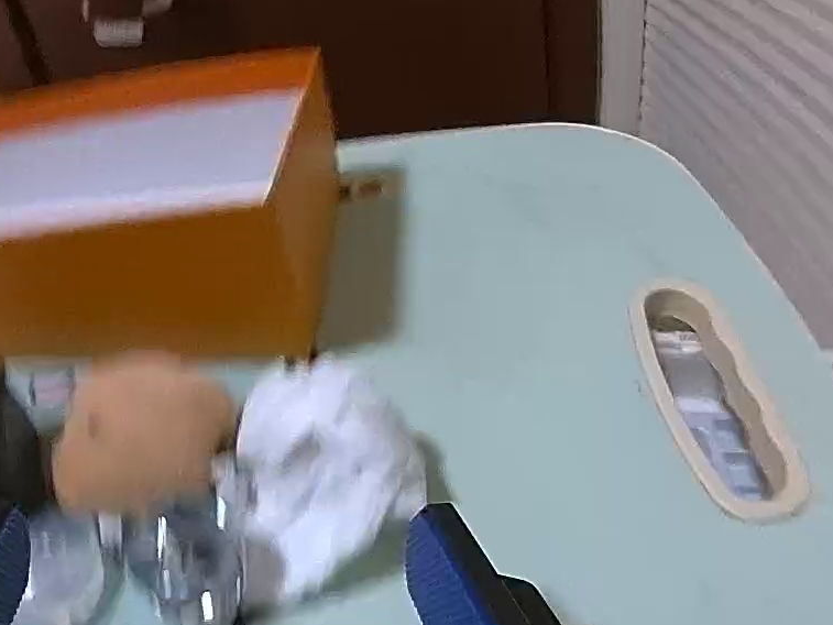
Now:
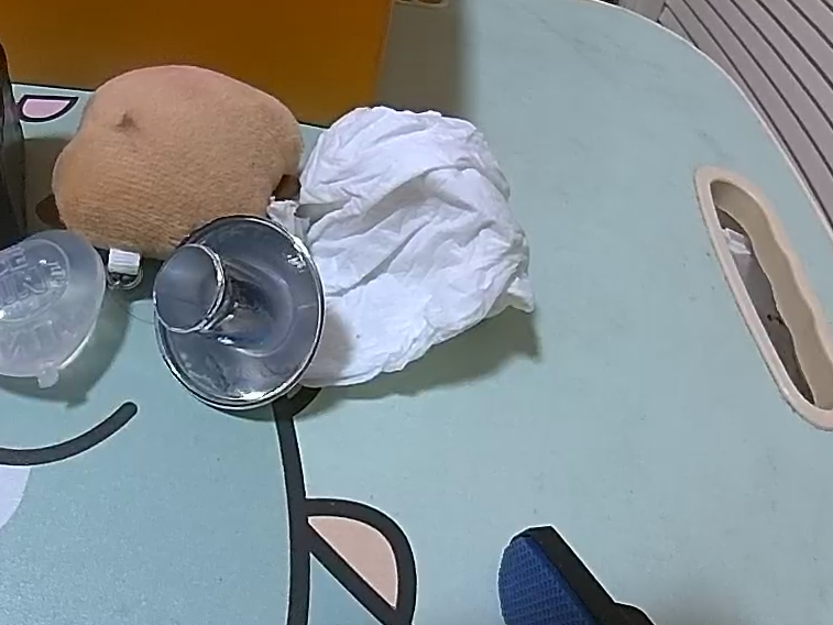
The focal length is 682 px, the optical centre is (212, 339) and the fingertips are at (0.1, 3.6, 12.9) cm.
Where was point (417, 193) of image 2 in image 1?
[313, 444]
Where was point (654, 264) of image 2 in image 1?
[580, 414]
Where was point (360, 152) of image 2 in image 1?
[267, 420]
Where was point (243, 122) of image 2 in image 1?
[180, 408]
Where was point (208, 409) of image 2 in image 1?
out of view
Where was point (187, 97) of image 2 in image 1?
[134, 401]
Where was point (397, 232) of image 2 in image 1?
[308, 472]
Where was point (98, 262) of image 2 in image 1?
[91, 532]
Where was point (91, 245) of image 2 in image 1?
[86, 518]
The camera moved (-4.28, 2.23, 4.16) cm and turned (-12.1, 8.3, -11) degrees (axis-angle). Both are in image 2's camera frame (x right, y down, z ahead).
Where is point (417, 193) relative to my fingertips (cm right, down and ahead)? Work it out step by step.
Match in image 1: (313, 444)
Lens distortion: small
With the camera's turn undone = (313, 444) rotated by (12.1, -8.3, 11) degrees = (205, 307)
Shift in x = 205 - 417 = -212 px
Pixels from centre = 205 - 212 = -7 px
Depth = (focal length * move right - pixels from centre * move ahead) / shift = (682 * (-4.28) - (-7) * 4.16) / (-212) = (-2918.96 - (-29.12)) / (-212) = -2889.84 / (-212) = 13.6 cm
Right of the camera: about 4.3 cm
Down from the camera: about -3.1 cm
Offset = (right, down, depth) - fingertips = (4.3, -3.1, 13.6) - (0.1, 3.6, 12.9) = (4.2, -6.7, 0.7) cm
Between the fingers? no
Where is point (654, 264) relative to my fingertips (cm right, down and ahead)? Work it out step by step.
Match in image 1: (580, 414)
Lens distortion: too large to triangulate
Depth by eye: about 16.3 cm
Right of the camera: about 12.5 cm
Down from the camera: about -2.1 cm
Offset = (right, down, depth) - fingertips = (12.5, -2.1, 16.3) - (0.1, 3.6, 12.9) = (12.4, -5.7, 3.4) cm
Between the fingers? no
